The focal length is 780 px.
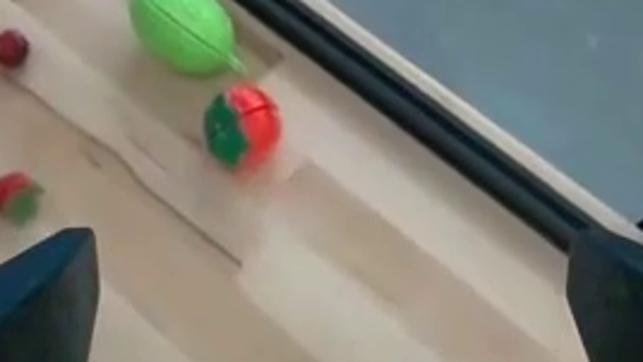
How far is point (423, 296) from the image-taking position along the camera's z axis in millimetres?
444

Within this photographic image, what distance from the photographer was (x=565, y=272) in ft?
1.506

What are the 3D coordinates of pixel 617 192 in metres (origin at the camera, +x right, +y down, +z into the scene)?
(0.531, 0.019, 1.442)

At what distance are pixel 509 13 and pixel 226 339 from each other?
130.2 centimetres

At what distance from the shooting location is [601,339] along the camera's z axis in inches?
4.07

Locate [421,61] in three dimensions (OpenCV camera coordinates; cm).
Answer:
(18.9, -23.2, 150.3)

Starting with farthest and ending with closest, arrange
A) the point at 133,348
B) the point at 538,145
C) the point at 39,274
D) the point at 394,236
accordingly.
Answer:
the point at 538,145, the point at 394,236, the point at 133,348, the point at 39,274

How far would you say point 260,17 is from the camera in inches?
19.64

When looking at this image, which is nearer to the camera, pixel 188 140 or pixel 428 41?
pixel 188 140

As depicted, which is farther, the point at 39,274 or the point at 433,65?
the point at 433,65

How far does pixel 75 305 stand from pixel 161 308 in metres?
0.339

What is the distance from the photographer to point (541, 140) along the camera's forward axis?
1466mm

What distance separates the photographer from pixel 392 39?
4.972 ft

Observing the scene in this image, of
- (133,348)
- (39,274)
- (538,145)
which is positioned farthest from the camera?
(538,145)

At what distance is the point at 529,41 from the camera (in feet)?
5.094

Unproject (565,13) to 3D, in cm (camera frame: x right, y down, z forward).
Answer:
(49.2, -34.3, 159.5)

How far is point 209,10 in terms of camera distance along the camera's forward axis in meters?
0.454

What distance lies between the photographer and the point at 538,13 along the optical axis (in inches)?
62.48

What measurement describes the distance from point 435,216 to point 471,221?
0.83 inches

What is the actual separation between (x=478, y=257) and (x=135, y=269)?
193 millimetres

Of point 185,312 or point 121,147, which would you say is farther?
point 121,147

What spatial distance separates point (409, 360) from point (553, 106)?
45.79 inches

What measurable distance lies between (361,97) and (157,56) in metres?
0.127
